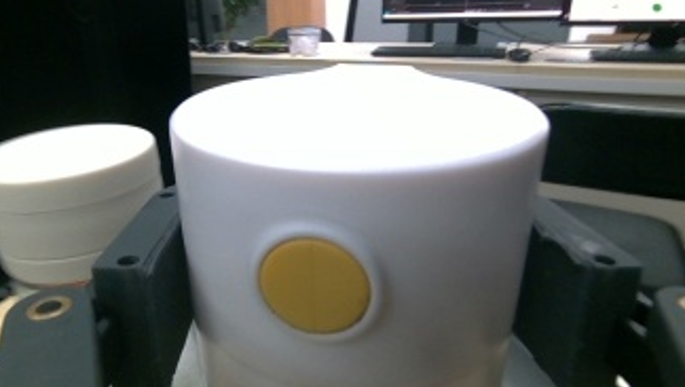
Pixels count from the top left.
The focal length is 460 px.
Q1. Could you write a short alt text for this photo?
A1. A white cylindrical container with a yellow oval on its front sits between dark gripper jaws, with a desk and monitors behind.

Q2. What is the direct line distance between the surface at (455, 240) and the surface at (569, 166)? (Unit: cm) Tell me briefly.
A2. They're about 92.8 centimeters apart.

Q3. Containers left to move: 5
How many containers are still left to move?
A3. There are 5 containers left to move.

Q4. What is the distance between the camera and the white canister at (362, 248)? (Unit: cm) Tell me briefly.
A4. About 5.9 centimeters.

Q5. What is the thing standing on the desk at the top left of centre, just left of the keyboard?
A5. A clear cup

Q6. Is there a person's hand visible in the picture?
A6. No, there is no hand in view.

Q7. Which object lies further away from the lens, the yellow disc at (313, 286) or the surface at (569, 166)? Tell me briefly.
A7. It's the surface at (569, 166).

Q8. Please determine how far apart the white canister at (362, 248) and the yellow disc at (313, 286) are. (Unit: cm) Tell me briefly.
A8. Somewhere around 0.9 centimeters.

